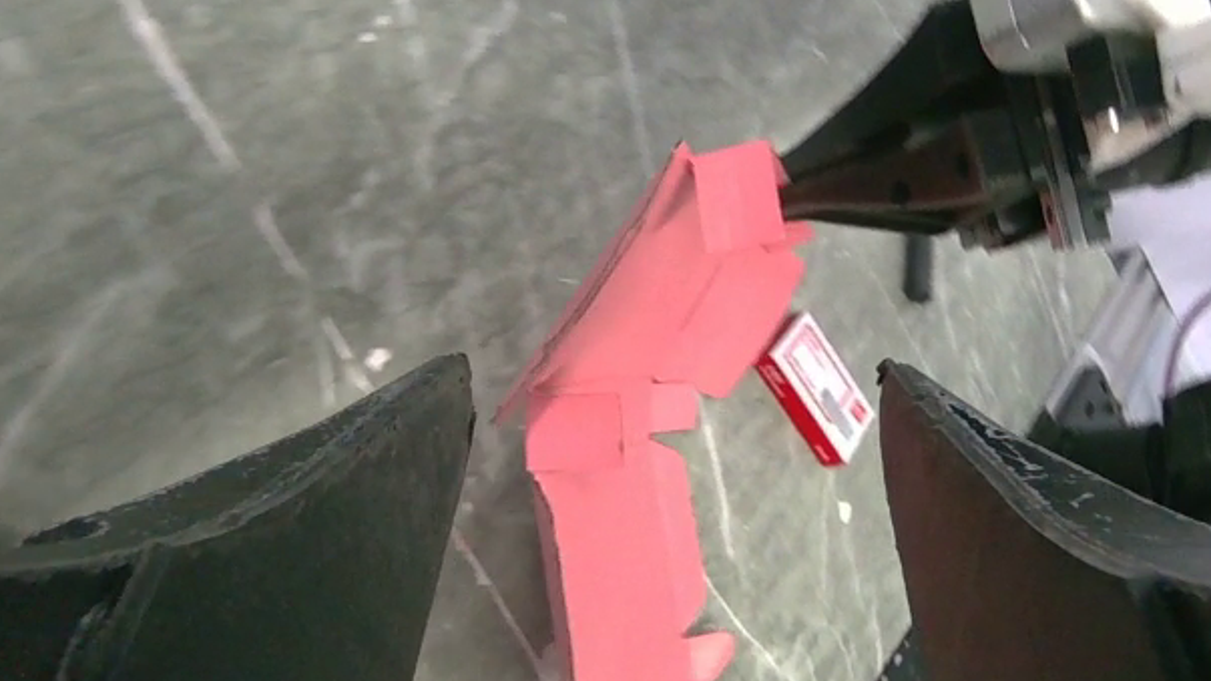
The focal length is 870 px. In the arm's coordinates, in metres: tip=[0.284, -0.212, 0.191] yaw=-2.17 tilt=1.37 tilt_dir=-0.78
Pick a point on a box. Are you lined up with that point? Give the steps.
Box: pixel (802, 370)
Spot straight below the gripper: (320, 496)
Error right in the image ≈ 0.207 m
Error up in the image ≈ 0.082 m
Image right, in the arm's axes = (cos(yaw), sin(yaw)) = (cos(-2.17), sin(-2.17)) = (-0.564, -0.826)
Image up, in the arm's axes = (-sin(yaw), cos(yaw)) = (0.826, -0.564)
Move = error right · image right + error up · image up = 0.207 · (-0.564, -0.826) + 0.082 · (0.826, -0.564) = (-0.049, -0.217) m
Goal = tip + move = (0.284, -0.212) + (-0.049, -0.217) = (0.235, -0.429) m
Distance to move = √((-0.049)² + (-0.217)²) = 0.222 m
Lined up (within 0.02 m)? 0.222 ≥ 0.02, so no
